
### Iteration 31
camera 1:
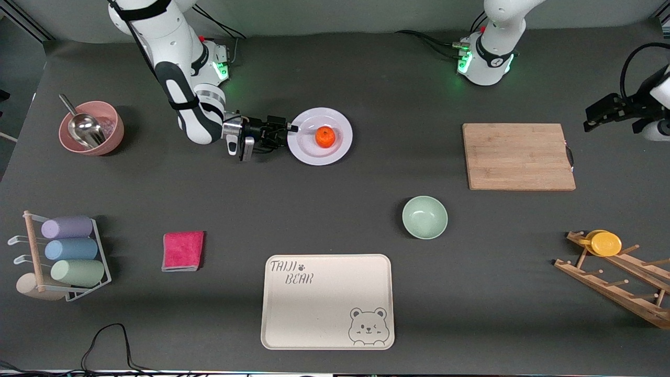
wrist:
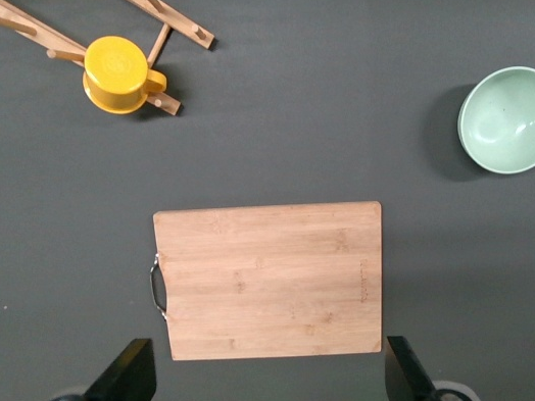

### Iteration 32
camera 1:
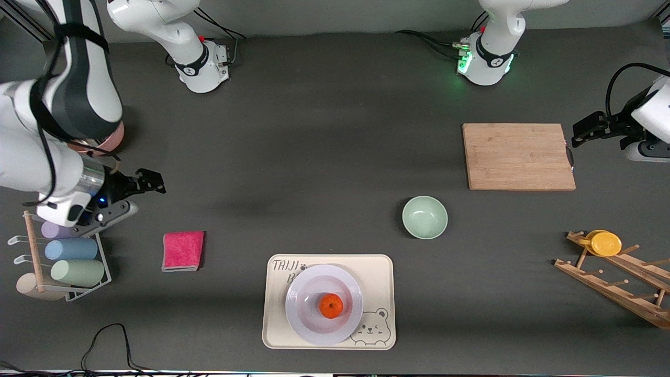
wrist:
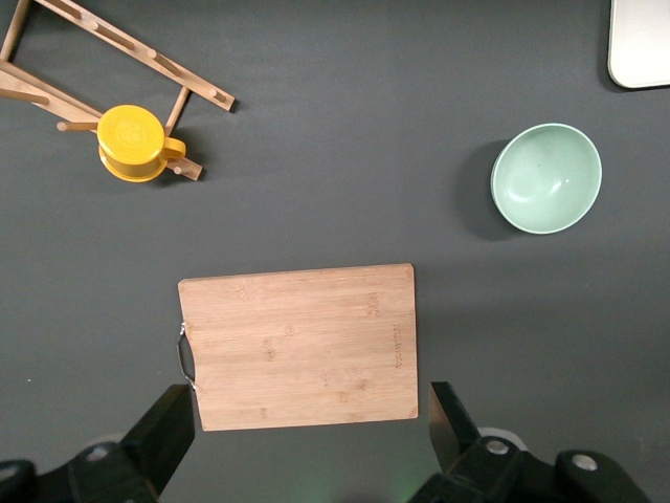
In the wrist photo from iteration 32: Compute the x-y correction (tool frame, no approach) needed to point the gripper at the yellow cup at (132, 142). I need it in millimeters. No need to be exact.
left by 215 millimetres, up by 162 millimetres
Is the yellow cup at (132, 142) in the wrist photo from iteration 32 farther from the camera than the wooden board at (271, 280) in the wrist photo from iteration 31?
no
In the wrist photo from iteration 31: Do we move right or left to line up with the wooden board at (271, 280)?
left
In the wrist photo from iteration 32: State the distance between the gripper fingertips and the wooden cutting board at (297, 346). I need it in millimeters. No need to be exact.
around 432 millimetres
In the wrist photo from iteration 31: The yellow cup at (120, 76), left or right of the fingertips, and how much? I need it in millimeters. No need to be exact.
left by 190 millimetres
